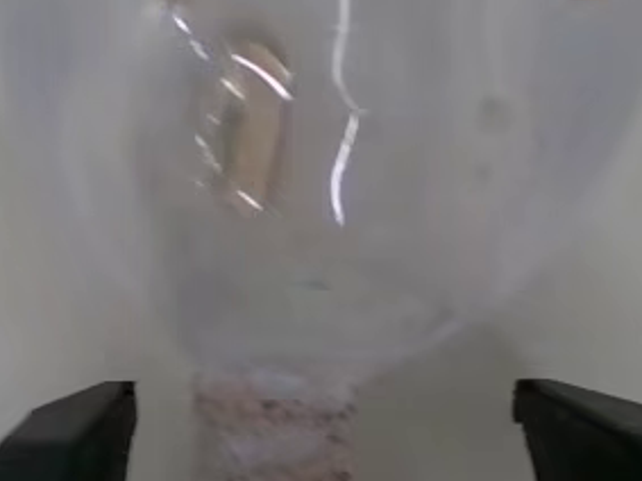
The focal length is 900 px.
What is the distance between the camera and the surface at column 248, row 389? 92 millimeters
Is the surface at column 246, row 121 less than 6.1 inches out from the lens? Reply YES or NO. YES
